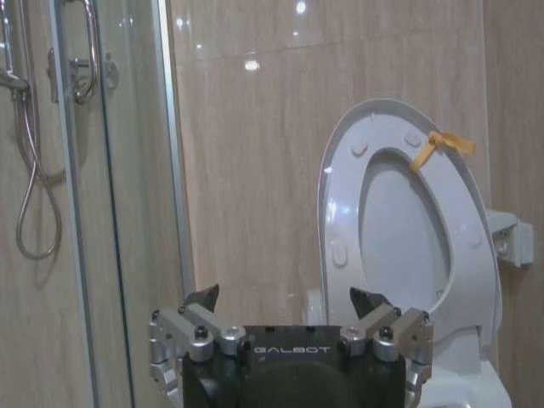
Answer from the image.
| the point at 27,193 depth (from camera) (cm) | 93.1 |
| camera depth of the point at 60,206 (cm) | 93.9 |
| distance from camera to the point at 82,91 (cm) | 53.0 |
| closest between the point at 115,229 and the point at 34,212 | point at 115,229 |
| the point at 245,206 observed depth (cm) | 97.0 |
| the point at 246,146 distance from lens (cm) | 96.3 |
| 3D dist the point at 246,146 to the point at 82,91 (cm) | 51.2 |
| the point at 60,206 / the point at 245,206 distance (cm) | 63.0 |
